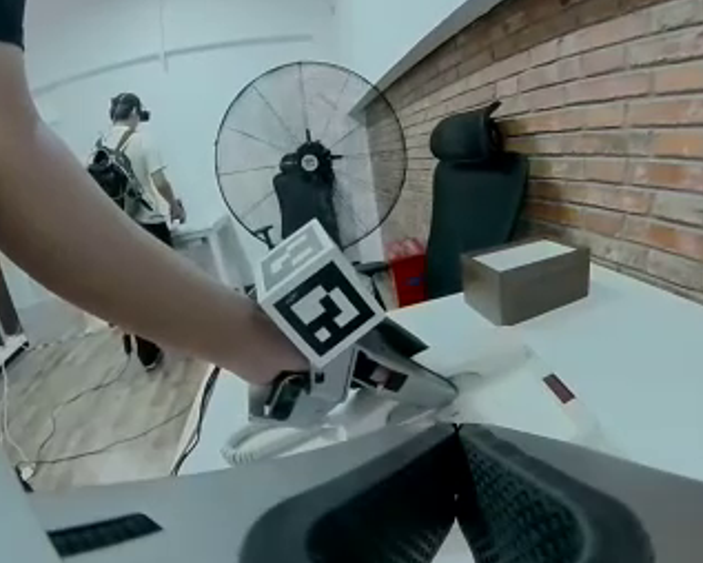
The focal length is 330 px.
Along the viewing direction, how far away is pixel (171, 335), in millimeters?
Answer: 267 mm
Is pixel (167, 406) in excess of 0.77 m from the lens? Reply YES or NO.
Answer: YES
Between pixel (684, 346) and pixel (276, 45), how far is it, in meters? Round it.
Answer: 3.35 m
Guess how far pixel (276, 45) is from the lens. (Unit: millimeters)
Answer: 2620 mm
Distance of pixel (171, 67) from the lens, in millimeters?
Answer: 2575 mm
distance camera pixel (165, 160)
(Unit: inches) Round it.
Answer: 111 in
